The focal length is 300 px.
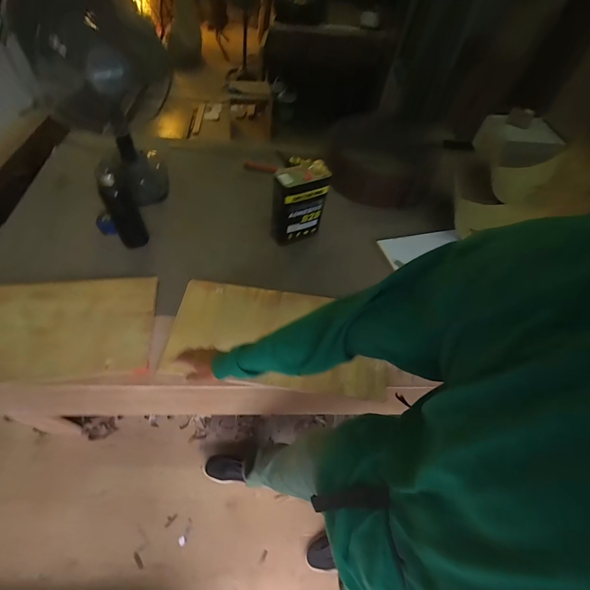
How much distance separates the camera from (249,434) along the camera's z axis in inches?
52.08

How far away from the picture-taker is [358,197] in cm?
140.2

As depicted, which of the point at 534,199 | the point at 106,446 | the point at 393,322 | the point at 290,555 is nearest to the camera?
the point at 393,322

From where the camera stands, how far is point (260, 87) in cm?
213.7

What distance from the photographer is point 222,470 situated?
1119mm

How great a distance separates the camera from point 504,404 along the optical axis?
0.187 metres

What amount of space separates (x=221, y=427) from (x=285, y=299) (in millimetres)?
739

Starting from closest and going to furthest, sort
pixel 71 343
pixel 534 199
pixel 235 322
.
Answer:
pixel 71 343
pixel 235 322
pixel 534 199

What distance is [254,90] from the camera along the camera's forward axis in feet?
7.173

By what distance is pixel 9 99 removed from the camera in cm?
143.0

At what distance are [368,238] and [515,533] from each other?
104.4 centimetres

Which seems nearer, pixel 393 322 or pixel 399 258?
pixel 393 322

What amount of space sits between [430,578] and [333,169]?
4.681ft

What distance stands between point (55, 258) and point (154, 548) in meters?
1.082

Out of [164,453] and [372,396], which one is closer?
[372,396]

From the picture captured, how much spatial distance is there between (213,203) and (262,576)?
4.266 ft

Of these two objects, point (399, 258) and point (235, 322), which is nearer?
point (235, 322)

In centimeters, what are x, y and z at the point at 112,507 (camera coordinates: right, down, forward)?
(-71.1, 82.2, 110.3)

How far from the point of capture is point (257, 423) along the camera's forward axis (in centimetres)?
134.7

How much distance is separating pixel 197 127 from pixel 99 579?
2.759 metres

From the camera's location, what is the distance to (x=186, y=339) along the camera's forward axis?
86.2cm

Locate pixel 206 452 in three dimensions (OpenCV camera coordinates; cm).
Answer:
(-38.4, 67.5, 125.2)

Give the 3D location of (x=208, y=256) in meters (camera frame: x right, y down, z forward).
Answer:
(-0.295, -0.131, 1.005)
